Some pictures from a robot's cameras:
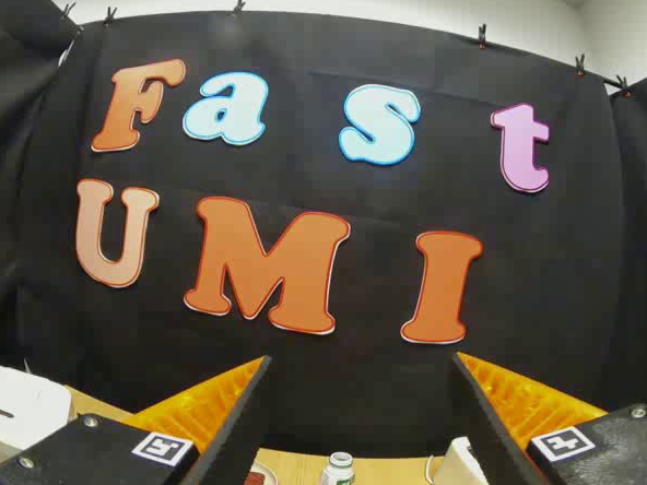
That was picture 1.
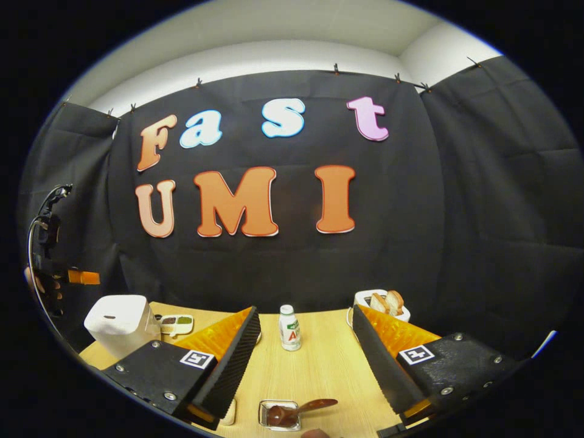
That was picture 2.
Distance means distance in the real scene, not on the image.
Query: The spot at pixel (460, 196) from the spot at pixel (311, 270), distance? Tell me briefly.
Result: 30.3 inches
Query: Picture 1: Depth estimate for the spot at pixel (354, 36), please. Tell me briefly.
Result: The depth is 33.3 inches.
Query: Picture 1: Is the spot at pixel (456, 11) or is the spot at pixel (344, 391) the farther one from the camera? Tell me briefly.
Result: Probably the spot at pixel (456, 11).
